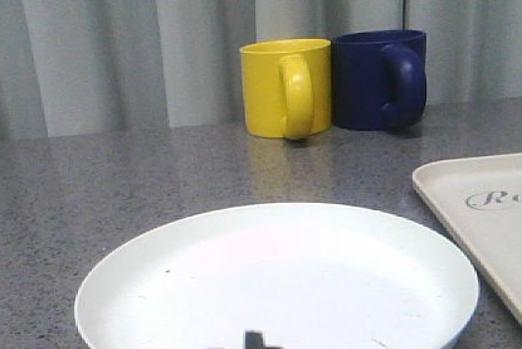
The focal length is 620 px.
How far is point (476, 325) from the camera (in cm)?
27.4
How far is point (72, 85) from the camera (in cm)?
66.0
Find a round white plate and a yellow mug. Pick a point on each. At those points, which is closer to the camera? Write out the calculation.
Round white plate: pixel (278, 297), depth ≈ 31.1 cm
Yellow mug: pixel (286, 90), depth ≈ 54.7 cm
Compare the depths: 31.1 < 54.7
Closer to the camera: round white plate
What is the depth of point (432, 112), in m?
0.64
